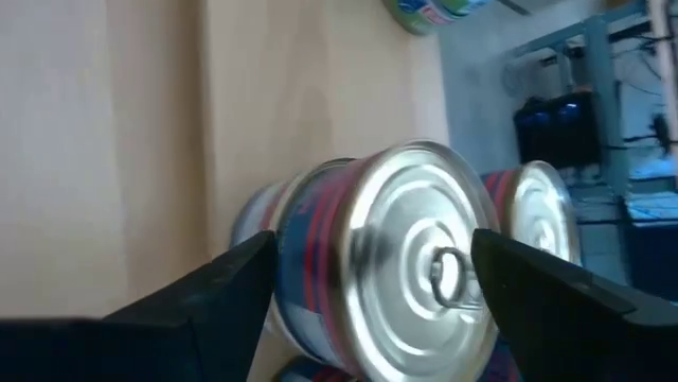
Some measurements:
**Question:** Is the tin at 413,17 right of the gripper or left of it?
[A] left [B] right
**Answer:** [B] right

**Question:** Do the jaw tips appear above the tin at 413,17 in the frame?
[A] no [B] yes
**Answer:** [A] no

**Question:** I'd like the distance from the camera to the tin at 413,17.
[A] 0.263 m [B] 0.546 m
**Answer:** [A] 0.263 m

